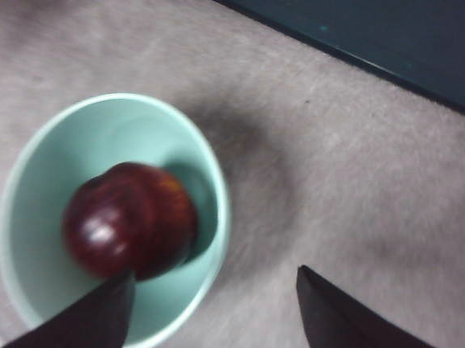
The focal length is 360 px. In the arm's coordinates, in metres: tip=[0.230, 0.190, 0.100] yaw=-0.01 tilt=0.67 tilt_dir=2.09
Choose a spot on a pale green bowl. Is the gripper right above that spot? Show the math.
Pale green bowl: pixel (106, 130)
Going straight down, the gripper lands at: (268, 274)
Error right in the image ≈ -0.074 m
Error up in the image ≈ 0.073 m
Image right, in the arm's axes = (cos(yaw), sin(yaw)) = (cos(-0.01), sin(-0.01)) = (1.000, -0.010)
Image up, in the arm's axes = (-sin(yaw), cos(yaw)) = (0.010, 1.000)
Move = error right × image right + error up × image up = -0.074 × (1.000, -0.010) + 0.073 × (0.010, 1.000) = (-0.073, 0.074) m
New position = tip + move = (0.230, 0.190) + (-0.073, 0.074) = (0.157, 0.264) m
Length of the move = √((-0.073)² + 0.074²) = 0.104 m
Lined up (within 0.02 m)? 0.104 ≥ 0.02, so no
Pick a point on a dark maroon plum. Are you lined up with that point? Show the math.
Dark maroon plum: pixel (131, 217)
Going straight down, the gripper lands at: (268, 274)
Error right in the image ≈ -0.048 m
Error up in the image ≈ 0.025 m
Image right, in the arm's axes = (cos(yaw), sin(yaw)) = (cos(-0.01), sin(-0.01)) = (1.000, -0.010)
Image up, in the arm's axes = (-sin(yaw), cos(yaw)) = (0.010, 1.000)
Move = error right × image right + error up × image up = -0.048 × (1.000, -0.010) + 0.025 × (0.010, 1.000) = (-0.048, 0.025) m
New position = tip + move = (0.230, 0.190) + (-0.048, 0.025) = (0.182, 0.215) m
Length of the move = √((-0.048)² + 0.025²) = 0.054 m
Lined up (within 0.02 m)? 0.054 ≥ 0.02, so no
